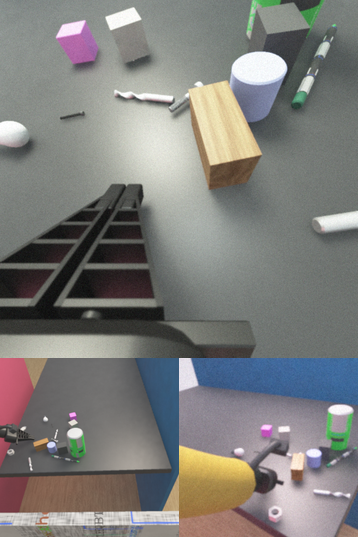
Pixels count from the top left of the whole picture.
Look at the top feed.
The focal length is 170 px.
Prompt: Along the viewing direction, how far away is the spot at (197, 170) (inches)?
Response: Estimated at 5.3 inches.

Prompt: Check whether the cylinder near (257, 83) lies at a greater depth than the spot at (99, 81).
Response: no

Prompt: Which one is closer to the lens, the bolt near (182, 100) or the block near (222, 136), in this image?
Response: The block is nearer the lens.

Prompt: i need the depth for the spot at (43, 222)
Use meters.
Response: About 0.133 meters from the camera.

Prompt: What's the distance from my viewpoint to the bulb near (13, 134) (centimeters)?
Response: 15.8 centimeters.

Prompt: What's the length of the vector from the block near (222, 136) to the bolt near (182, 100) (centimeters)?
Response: It comes to 8.0 centimeters.

